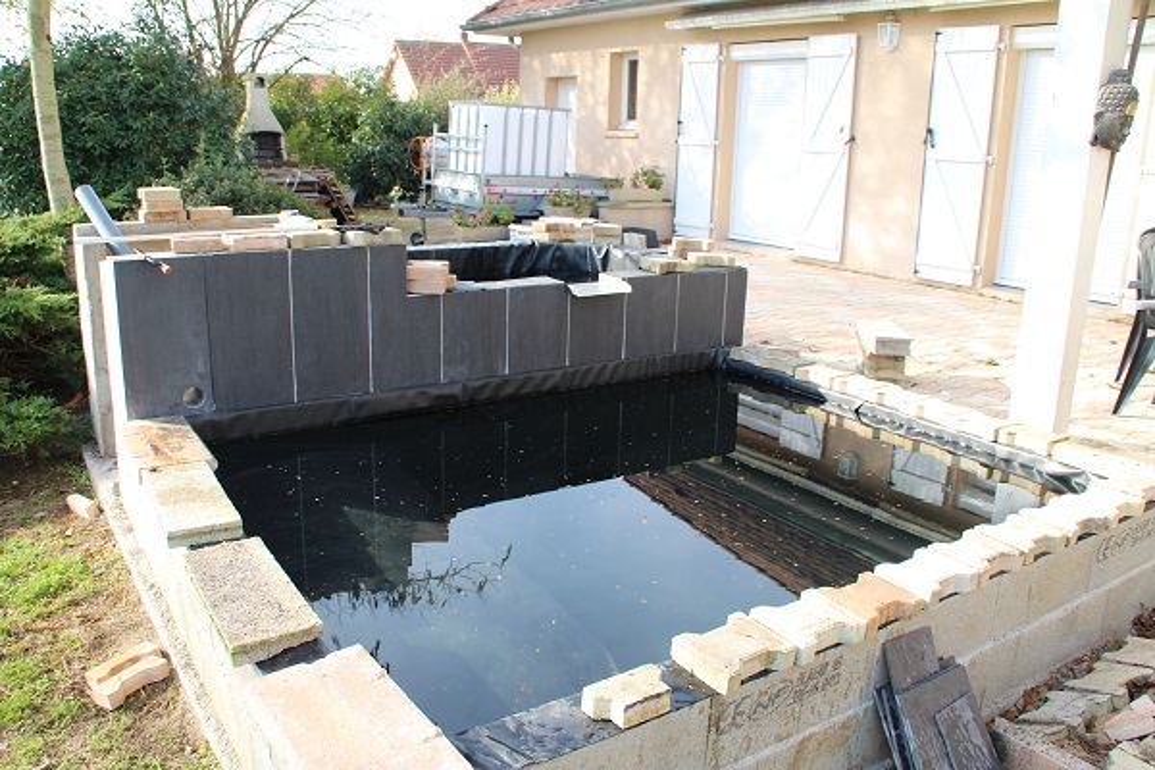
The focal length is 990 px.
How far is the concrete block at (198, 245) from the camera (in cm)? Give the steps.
Opposite edges: (170, 246), (224, 244)
Actual size ≈ 24.5 cm
Apparent size = √((224 − 170)² + (246 − 244)²) = 54 px
Depth = focal length × actual size / apparent size = 990 × 24.5 / 54 = 449.2 cm
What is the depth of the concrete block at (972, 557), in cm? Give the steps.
Opposite edges: (929, 549), (1022, 557)
Actual size ≈ 29.2 cm
Apparent size = √((1022 − 929)² + (557 − 549)²) = 93 px
Depth = focal length × actual size / apparent size = 990 × 29.2 / 93 = 310.8 cm
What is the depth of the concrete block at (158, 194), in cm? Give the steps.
Opposite edges: (136, 194), (180, 193)
Actual size ≈ 25.1 cm
Apparent size = √((180 − 136)² + (194 − 193)²) = 44 px
Depth = focal length × actual size / apparent size = 990 × 25.1 / 44 = 564.8 cm
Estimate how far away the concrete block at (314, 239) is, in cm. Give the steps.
Opposite edges: (289, 240), (340, 237)
Actual size ≈ 24.0 cm
Apparent size = √((340 − 289)² + (240 − 237)²) = 51 px
Depth = focal length × actual size / apparent size = 990 × 24.0 / 51 = 465.9 cm
